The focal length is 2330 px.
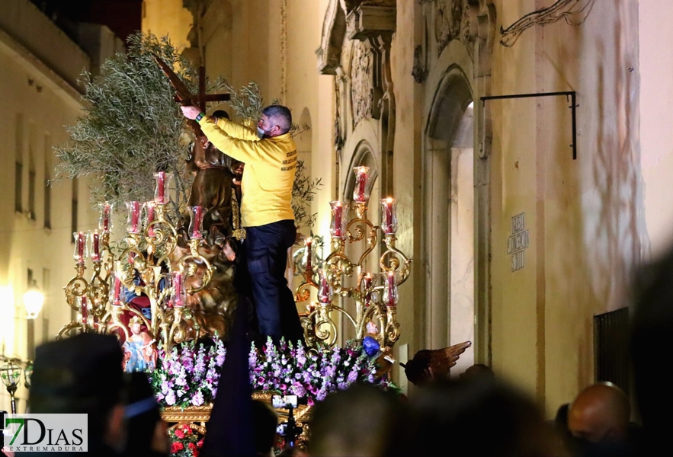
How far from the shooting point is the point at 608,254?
15.9 m

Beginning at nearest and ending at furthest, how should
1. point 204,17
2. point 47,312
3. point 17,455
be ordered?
point 17,455
point 47,312
point 204,17

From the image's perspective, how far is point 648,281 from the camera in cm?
402

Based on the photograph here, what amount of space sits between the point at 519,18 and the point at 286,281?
345 centimetres

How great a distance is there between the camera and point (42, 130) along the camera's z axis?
4962 cm

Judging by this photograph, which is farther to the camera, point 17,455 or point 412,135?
point 412,135

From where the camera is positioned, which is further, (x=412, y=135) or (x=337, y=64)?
(x=337, y=64)

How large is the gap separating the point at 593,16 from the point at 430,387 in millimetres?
12121

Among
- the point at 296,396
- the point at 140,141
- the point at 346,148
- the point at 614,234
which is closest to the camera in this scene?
the point at 296,396

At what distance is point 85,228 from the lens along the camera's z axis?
54.5 m

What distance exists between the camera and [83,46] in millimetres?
59720

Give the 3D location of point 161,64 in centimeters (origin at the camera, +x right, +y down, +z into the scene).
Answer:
(-125, -118, 1677)

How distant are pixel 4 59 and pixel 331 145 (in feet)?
33.0

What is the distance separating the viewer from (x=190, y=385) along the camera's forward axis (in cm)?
1376

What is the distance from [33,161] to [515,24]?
30729 mm

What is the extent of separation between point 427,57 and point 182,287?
10826 millimetres

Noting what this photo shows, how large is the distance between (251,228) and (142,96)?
28.5ft

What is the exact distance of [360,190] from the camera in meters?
16.2

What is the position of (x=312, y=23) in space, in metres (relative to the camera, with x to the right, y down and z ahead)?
(-0.43, -3.58, 40.68)

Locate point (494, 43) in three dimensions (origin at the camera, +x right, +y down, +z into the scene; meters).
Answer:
(1.38, -1.62, 20.39)

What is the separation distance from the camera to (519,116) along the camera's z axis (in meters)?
18.5

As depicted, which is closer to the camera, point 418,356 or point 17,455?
point 17,455

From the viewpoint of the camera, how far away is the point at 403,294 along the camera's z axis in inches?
1069
